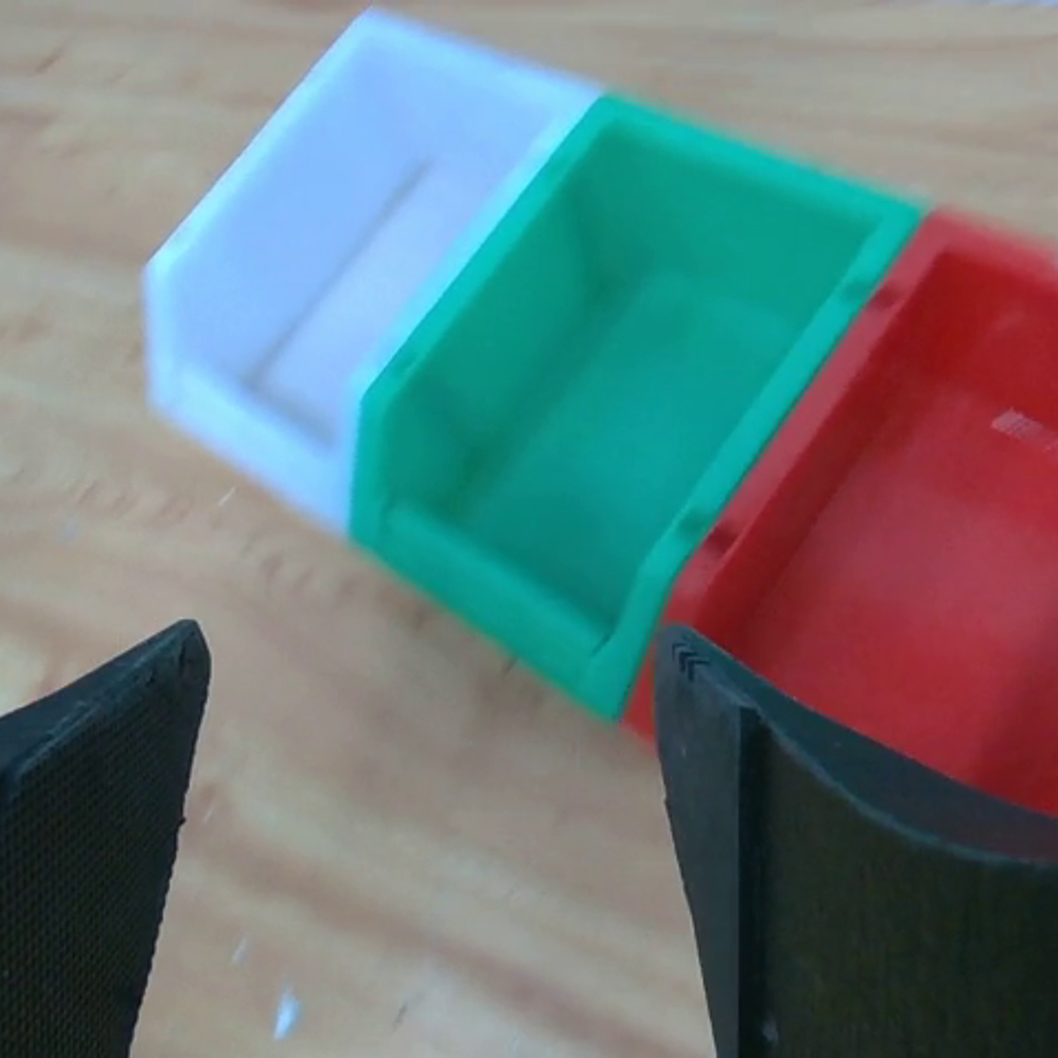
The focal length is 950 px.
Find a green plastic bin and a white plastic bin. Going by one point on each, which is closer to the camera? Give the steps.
Green plastic bin: at (585, 391), depth ≈ 38.3 cm
White plastic bin: at (305, 263), depth ≈ 42.5 cm
Depths: 38.3 < 42.5
Closer: green plastic bin
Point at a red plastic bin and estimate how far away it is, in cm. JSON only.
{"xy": [995, 552], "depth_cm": 31.5}
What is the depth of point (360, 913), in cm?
33.4
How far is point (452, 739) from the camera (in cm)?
34.8
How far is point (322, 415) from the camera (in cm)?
41.6
